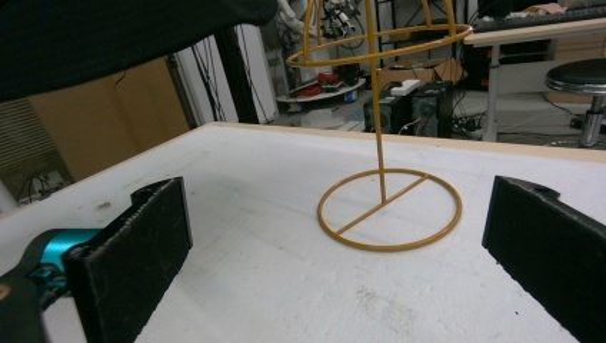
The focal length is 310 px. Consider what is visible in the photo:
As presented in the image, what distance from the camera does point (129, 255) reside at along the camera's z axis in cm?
6.3

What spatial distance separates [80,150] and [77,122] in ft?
0.622

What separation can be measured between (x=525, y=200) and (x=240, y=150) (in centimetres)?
57.0

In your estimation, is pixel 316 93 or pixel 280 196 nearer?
pixel 280 196

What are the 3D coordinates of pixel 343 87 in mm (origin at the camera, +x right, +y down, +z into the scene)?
(443, -895, 3290)

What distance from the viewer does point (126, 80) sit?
2013 mm

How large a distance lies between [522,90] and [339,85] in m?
1.950

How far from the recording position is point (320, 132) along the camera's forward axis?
24.39 inches

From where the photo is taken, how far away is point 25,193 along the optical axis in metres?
2.133

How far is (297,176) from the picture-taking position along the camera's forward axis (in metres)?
0.465

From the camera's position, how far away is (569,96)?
6.262ft

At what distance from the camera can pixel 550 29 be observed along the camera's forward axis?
1106mm

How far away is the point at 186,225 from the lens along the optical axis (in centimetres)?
8.7

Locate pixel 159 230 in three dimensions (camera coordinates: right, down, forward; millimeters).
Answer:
(-34, 14, 74)

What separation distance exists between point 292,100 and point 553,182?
3008 mm

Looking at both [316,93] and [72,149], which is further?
[316,93]

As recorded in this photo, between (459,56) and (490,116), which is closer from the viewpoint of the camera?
(490,116)
